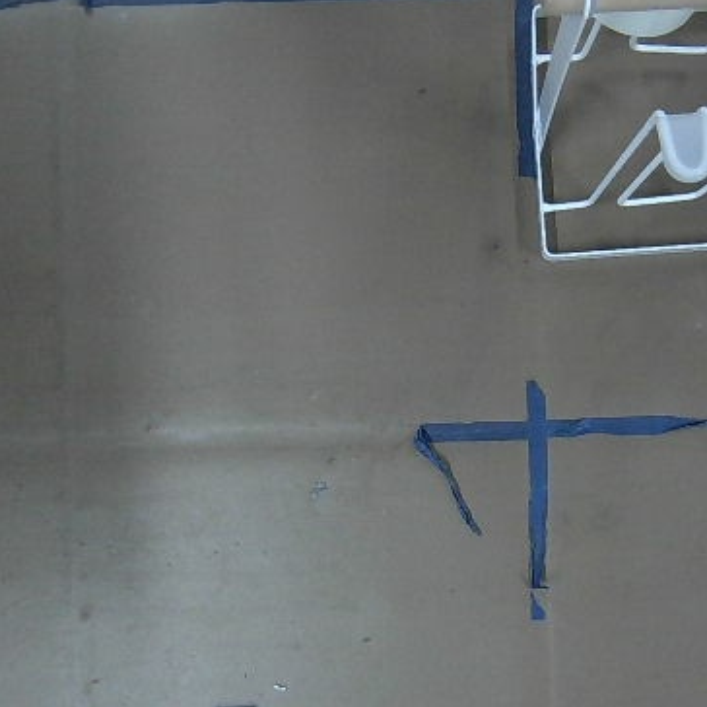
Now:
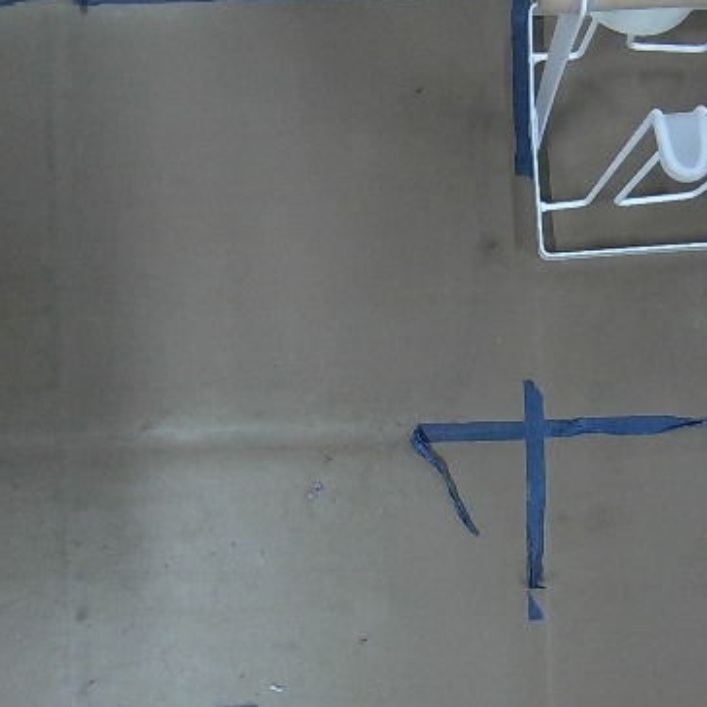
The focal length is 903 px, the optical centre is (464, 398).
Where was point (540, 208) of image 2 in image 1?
[543, 209]
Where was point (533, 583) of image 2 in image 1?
[535, 583]
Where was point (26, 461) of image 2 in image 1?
[30, 461]
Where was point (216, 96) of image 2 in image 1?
[220, 97]
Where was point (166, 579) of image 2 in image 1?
[169, 579]
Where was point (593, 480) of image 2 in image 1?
[596, 480]
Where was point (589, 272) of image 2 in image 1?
[592, 273]
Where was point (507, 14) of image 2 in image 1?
[510, 16]
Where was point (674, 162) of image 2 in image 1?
[677, 162]
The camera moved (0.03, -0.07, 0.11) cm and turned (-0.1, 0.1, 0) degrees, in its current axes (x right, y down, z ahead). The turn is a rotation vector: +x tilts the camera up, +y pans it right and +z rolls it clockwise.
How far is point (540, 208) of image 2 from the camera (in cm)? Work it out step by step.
Match in image 1: (543, 209)
Lens distortion: small
Without the rotation = (543, 209) rotated by (0.1, -0.1, 0) degrees = (541, 207)
Shift in x = 541 − 540 = 1 px, too small to triangulate
Depth by eye ≈ 47.7 cm
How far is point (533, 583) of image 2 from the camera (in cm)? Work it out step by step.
Match in image 1: (535, 583)
Lens distortion: small
Without the rotation = (535, 583) rotated by (0.1, -0.1, 0) degrees = (533, 581)
Shift in y = 581 − 583 = -2 px, too small to triangulate
Depth by eye ≈ 48.1 cm
